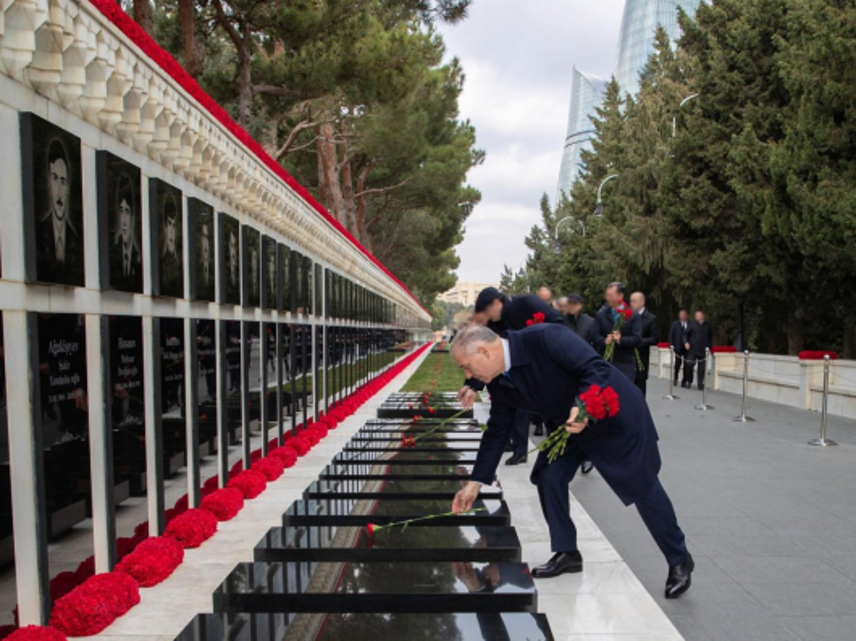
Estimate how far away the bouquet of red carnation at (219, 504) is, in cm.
726.6
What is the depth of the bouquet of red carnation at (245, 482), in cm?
816.4
